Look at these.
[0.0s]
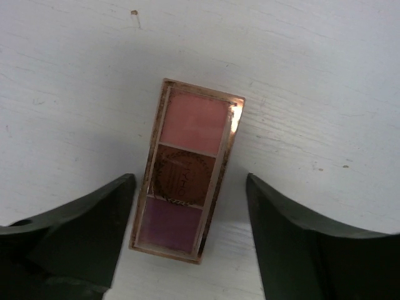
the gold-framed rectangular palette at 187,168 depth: 0.14 metres
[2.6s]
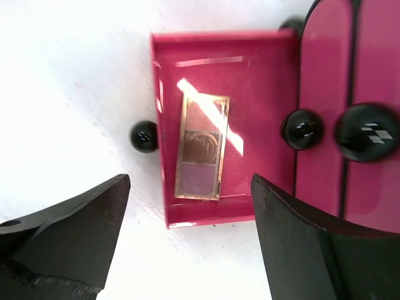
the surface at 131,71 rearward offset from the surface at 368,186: 0.12 metres
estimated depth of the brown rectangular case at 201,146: 0.26 metres
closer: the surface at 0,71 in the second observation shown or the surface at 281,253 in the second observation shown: the surface at 281,253 in the second observation shown
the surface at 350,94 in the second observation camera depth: 0.15 metres
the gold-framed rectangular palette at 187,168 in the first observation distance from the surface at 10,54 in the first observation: 0.12 metres
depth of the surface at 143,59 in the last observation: 0.26 metres
